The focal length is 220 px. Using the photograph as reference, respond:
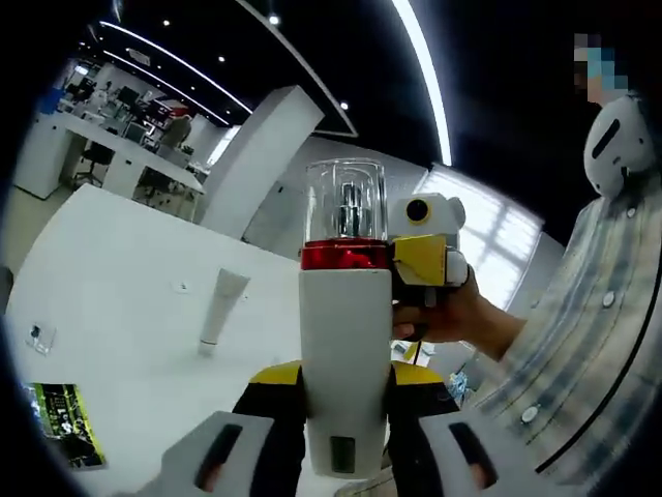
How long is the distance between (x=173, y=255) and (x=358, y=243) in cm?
71.3

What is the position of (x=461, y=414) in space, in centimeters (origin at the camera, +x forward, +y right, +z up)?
(5.1, 4.0, -5.1)

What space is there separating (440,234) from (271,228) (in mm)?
3488

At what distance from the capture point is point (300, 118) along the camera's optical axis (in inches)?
94.47

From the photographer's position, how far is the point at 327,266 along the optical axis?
82 mm

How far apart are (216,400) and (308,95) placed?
3.423 meters

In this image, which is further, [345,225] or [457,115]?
[457,115]

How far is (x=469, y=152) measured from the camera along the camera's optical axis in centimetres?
207.1

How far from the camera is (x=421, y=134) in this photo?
2.300m

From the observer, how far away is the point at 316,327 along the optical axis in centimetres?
8.2

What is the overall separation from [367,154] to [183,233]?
292.1 cm

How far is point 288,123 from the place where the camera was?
2.332 meters

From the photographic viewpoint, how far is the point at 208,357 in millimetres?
334

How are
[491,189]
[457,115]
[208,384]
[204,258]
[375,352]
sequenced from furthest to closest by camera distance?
[491,189]
[457,115]
[204,258]
[208,384]
[375,352]

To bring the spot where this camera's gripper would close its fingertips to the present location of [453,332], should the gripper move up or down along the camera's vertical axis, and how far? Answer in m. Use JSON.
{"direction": "down", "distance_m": 0.027}

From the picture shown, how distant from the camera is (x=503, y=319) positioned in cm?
20.1

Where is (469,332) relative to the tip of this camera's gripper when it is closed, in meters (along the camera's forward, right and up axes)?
(0.084, 0.148, -0.030)

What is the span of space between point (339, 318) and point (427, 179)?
2927mm

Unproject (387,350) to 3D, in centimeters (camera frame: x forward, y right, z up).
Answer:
(8.4, 1.9, -3.7)

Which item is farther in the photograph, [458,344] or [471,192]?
[471,192]

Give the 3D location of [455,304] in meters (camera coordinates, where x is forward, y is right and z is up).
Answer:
(0.197, 0.116, -0.043)

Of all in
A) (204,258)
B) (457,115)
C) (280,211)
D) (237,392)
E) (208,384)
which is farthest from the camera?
(280,211)

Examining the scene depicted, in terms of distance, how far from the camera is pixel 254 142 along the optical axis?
2.200 meters

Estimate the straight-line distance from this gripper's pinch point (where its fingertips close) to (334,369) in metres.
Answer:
0.044

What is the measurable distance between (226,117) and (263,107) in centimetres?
342.4

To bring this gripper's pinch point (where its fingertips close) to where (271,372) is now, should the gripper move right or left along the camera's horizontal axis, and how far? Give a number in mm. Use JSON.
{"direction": "left", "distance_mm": 30}
